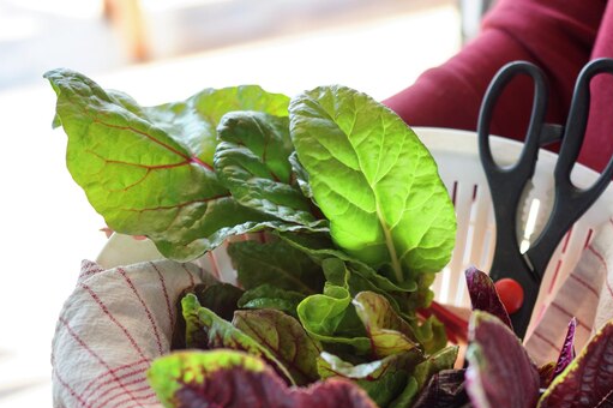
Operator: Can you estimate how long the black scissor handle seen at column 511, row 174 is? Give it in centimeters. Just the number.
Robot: 11.5
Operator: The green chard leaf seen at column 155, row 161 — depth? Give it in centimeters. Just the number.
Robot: 49.4
